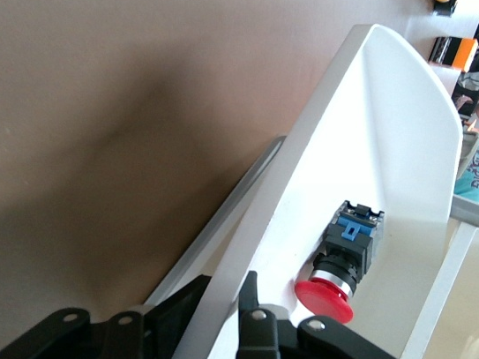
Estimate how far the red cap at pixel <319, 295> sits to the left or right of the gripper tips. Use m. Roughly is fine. right: 0.06
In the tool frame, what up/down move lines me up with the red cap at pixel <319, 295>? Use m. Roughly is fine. down: 0.03
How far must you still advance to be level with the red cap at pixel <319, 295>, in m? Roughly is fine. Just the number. 0.05
